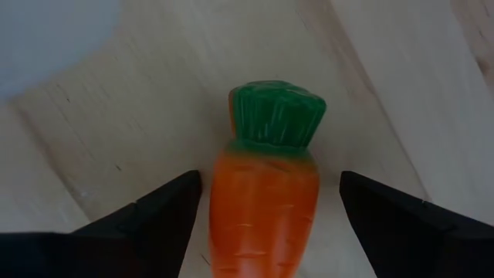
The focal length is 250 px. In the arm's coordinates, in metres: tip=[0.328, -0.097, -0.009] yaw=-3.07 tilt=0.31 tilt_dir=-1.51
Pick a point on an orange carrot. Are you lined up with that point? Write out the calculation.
Orange carrot: pixel (266, 208)
Going straight down, the gripper lands at: (271, 184)
Gap right in the picture ~ -0.005 m
Gap up in the picture ~ 0.000 m
Picture right, in the arm's axes = (cos(yaw), sin(yaw)) = (cos(-3.07), sin(-3.07)) = (-0.997, -0.072)
Picture up, in the arm's axes = (-sin(yaw), cos(yaw)) = (0.072, -0.997)
Move = gap right * picture right + gap up * picture up = -0.005 * (-0.997, -0.072) + 0.000 * (0.072, -0.997) = (0.005, 0.000) m
New position = tip + move = (0.328, -0.097) + (0.005, 0.000) = (0.333, -0.097) m
Length of the move = sqrt(0.005**2 + 0.000**2) = 0.005 m
Lined up (within 0.02 m)? 0.005 < 0.02, so yes
